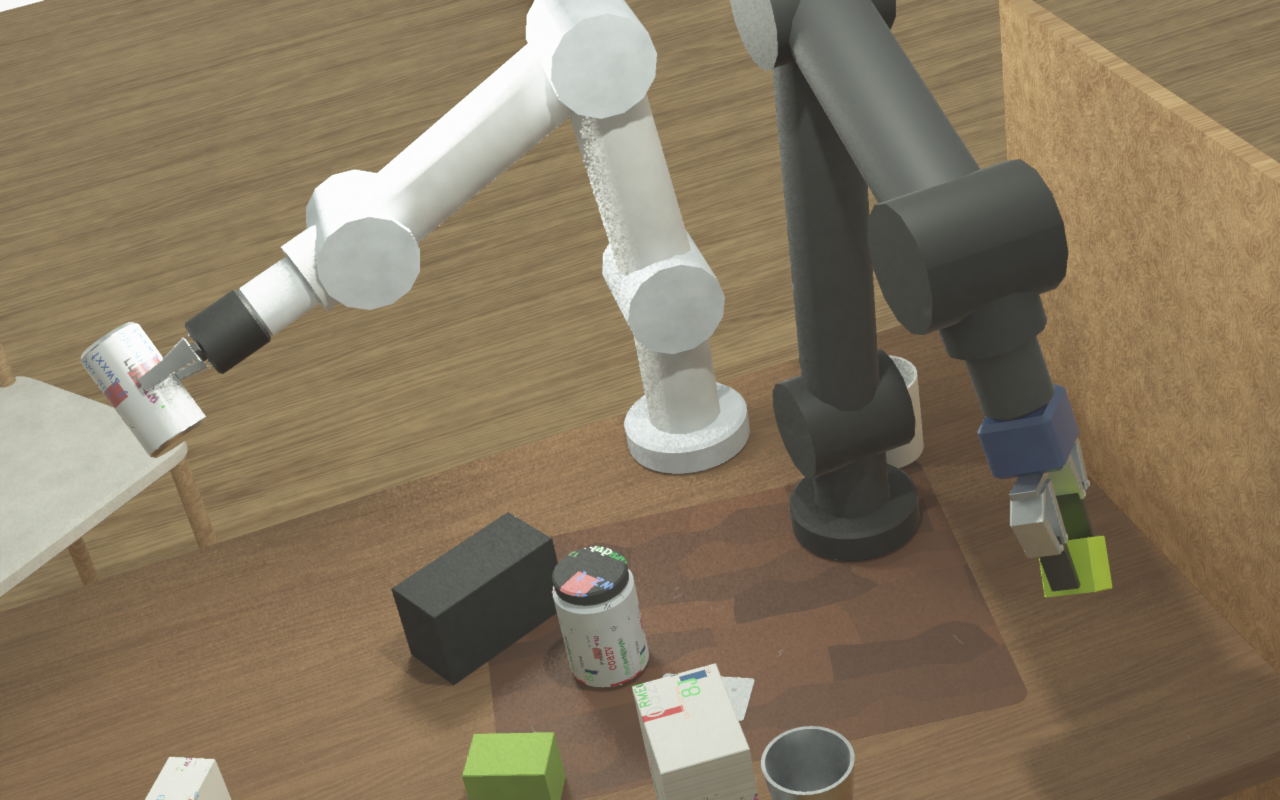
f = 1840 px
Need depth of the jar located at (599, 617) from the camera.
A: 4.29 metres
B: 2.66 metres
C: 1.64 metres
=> C: 1.64 metres
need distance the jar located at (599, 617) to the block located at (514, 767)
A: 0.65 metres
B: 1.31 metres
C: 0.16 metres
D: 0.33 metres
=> C: 0.16 metres
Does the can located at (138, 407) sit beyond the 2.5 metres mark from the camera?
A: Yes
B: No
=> B: No
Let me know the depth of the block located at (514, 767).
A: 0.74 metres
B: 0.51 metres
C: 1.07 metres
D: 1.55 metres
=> D: 1.55 metres
